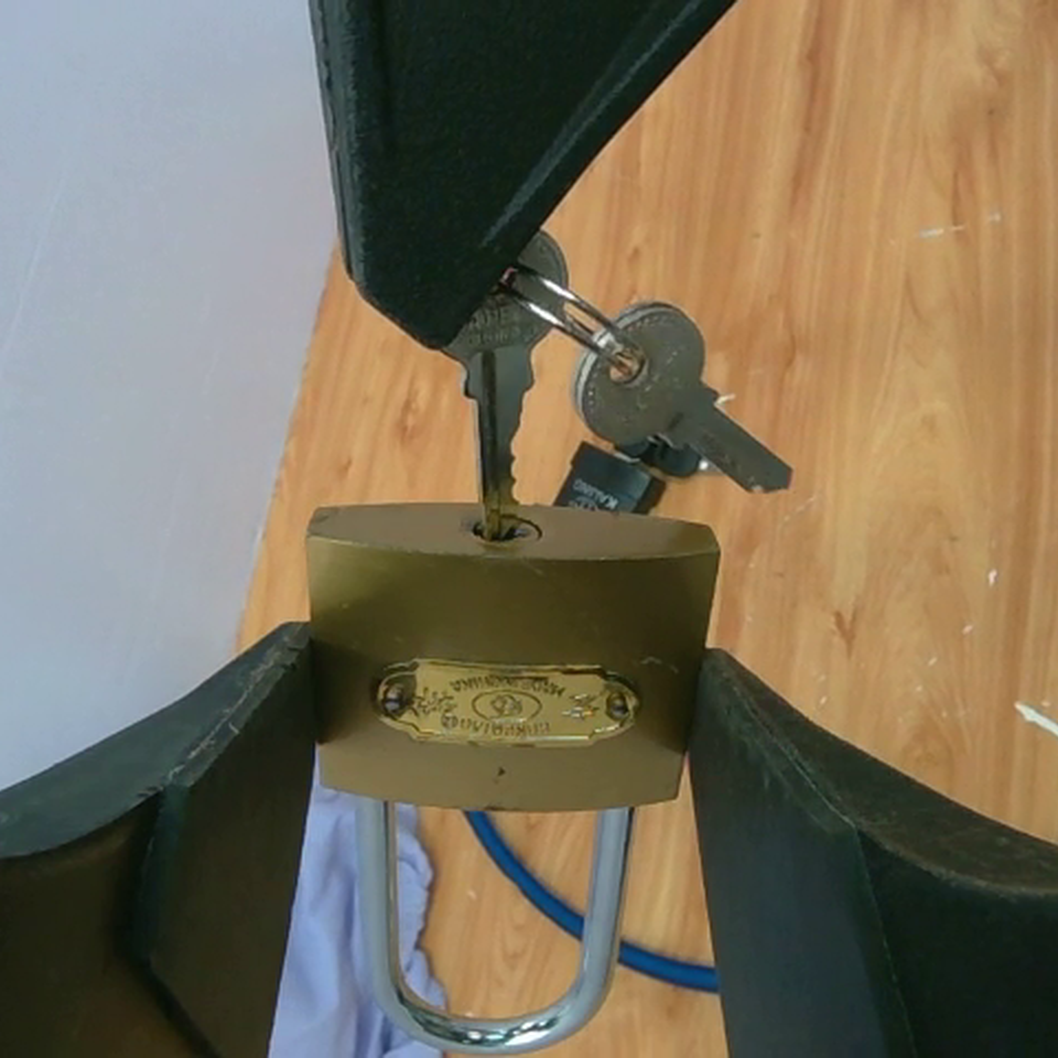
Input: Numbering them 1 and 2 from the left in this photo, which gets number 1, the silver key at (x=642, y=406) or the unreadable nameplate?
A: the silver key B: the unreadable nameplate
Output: B
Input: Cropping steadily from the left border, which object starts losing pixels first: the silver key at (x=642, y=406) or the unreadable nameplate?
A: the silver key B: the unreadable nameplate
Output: B
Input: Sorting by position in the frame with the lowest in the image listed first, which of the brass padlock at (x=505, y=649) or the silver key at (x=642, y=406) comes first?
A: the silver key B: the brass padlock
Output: B
